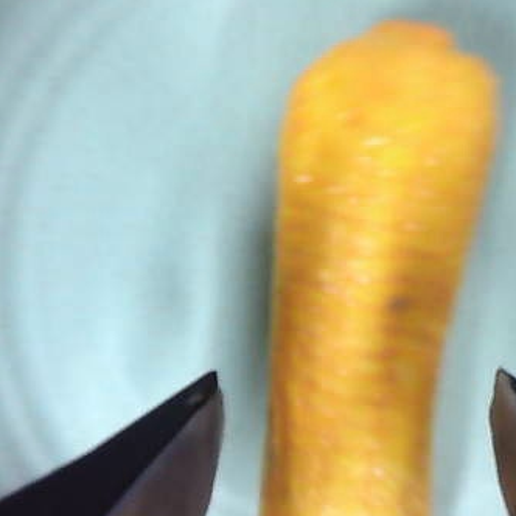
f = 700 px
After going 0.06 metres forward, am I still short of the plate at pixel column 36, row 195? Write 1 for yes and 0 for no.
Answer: 0
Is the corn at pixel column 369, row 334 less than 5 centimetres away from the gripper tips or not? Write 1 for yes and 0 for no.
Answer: 1
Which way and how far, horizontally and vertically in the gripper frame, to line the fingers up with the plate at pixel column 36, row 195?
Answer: left: 2.7 inches; up: 1.2 inches
